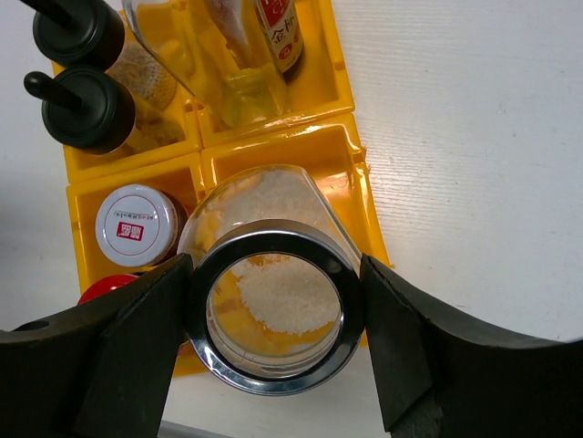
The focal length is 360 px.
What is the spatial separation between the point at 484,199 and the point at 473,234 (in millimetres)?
32

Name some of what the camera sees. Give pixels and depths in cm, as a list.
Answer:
- silver-lidded jar (264,196): 15.9 cm

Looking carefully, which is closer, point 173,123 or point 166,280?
point 166,280

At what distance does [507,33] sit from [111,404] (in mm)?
402

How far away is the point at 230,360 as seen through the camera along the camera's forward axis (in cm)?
12.9

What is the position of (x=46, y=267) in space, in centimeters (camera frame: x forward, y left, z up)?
(37.8, 26.3, -4.6)

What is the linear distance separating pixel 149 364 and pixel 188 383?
0.270 metres

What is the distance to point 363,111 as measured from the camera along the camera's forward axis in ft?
1.109

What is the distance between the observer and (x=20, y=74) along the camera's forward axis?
15.74 inches

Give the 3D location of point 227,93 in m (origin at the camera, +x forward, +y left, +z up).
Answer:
(0.310, 0.056, 0.114)

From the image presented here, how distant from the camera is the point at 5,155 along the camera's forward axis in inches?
15.57

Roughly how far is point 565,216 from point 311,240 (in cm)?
29.3

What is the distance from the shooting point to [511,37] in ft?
1.053

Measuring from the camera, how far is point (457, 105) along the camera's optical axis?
0.324 metres

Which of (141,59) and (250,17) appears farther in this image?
(141,59)

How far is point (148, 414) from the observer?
0.105 m

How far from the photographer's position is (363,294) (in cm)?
13.8
